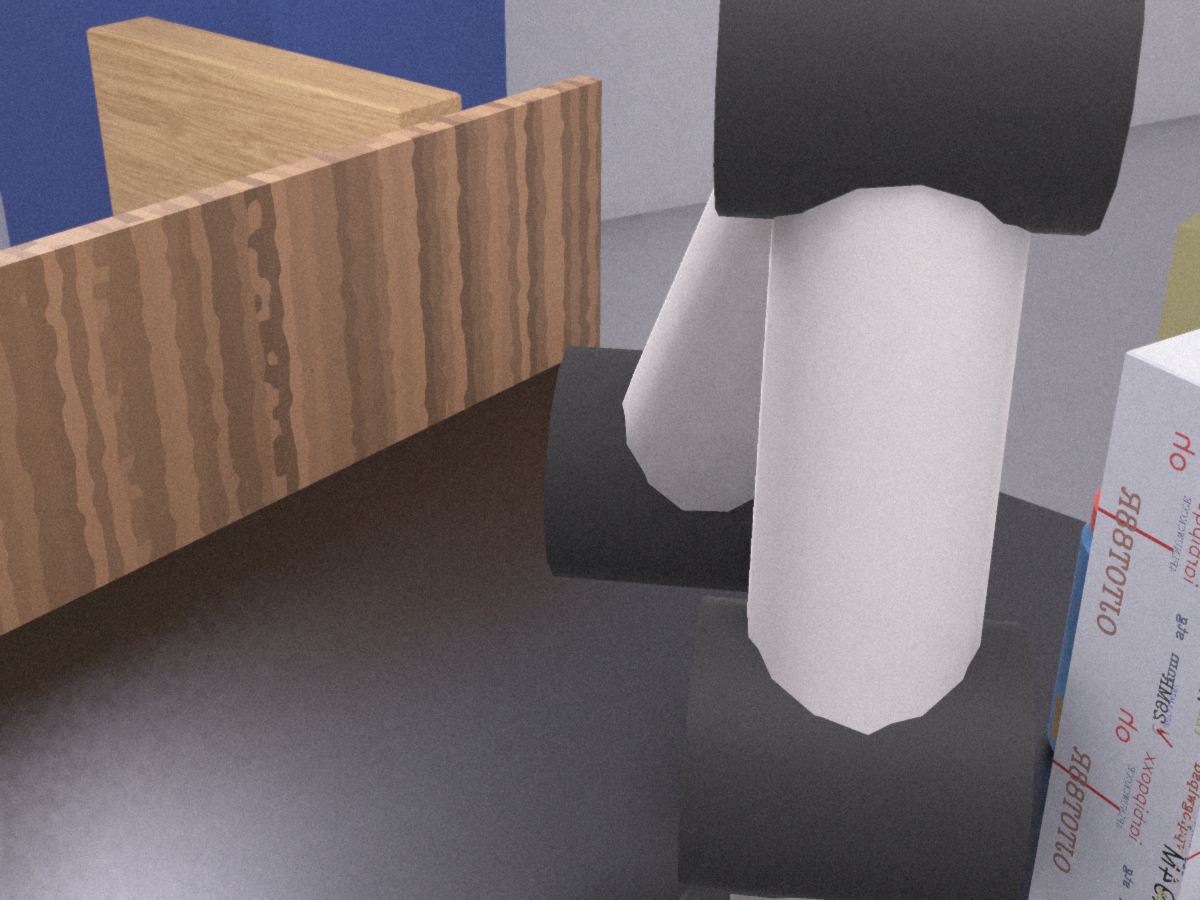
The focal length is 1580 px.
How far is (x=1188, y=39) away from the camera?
169.64 inches

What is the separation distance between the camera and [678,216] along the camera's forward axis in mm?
3675

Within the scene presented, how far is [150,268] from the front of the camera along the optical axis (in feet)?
2.781

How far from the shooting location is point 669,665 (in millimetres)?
825

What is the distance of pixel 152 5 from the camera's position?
227.7 centimetres

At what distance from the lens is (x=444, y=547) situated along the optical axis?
927 mm

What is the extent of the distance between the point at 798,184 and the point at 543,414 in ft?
2.112

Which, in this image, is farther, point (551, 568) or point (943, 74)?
point (551, 568)

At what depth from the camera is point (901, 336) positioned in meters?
0.456

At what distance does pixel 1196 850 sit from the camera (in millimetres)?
496

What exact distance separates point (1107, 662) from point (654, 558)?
20.4 cm

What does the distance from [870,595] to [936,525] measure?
0.030 meters

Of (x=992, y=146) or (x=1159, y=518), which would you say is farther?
(x=1159, y=518)

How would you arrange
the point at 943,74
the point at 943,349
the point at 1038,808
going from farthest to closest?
the point at 1038,808
the point at 943,349
the point at 943,74

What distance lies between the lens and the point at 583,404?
644 millimetres

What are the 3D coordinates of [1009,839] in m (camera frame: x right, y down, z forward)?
(0.129, 0.123, 0.497)

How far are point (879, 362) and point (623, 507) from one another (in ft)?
0.651

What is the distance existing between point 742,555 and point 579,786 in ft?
0.541

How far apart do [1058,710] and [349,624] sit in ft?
1.216

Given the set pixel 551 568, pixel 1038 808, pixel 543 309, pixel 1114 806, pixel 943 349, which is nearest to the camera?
pixel 943 349

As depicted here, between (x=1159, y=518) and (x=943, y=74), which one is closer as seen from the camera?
(x=943, y=74)

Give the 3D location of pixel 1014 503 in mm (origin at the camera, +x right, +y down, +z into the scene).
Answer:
(257, 33, 977)

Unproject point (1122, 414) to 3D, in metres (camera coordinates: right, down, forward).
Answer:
(0.156, -0.011, 0.473)
